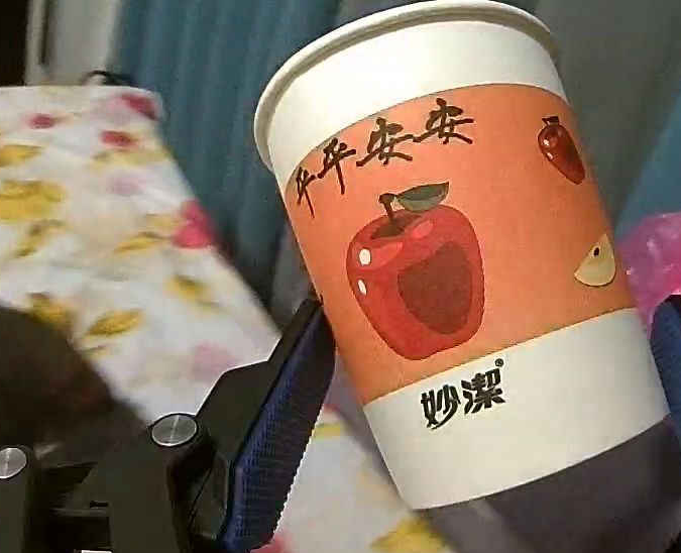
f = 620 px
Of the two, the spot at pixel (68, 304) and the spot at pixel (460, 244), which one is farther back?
the spot at pixel (68, 304)
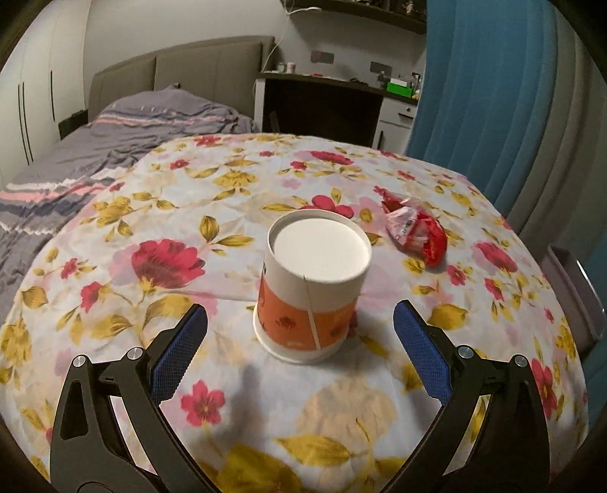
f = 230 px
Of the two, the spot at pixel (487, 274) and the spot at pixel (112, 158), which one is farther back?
the spot at pixel (112, 158)
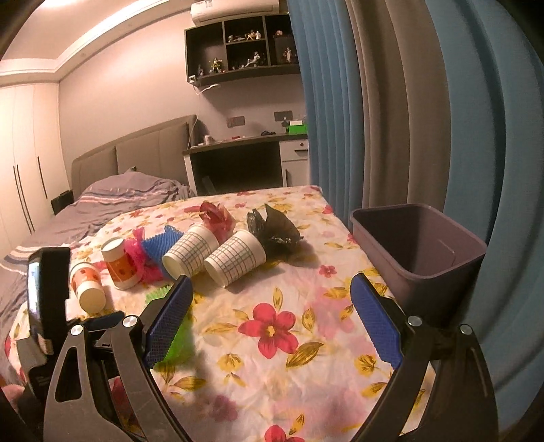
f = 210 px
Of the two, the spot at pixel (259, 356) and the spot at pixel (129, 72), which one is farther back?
the spot at pixel (129, 72)
